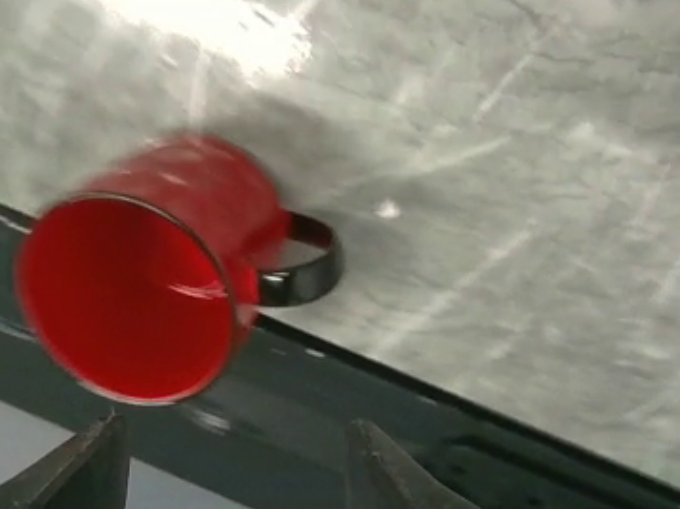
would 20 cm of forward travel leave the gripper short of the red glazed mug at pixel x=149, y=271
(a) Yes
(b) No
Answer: b
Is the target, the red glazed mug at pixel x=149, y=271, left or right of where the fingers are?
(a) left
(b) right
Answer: a
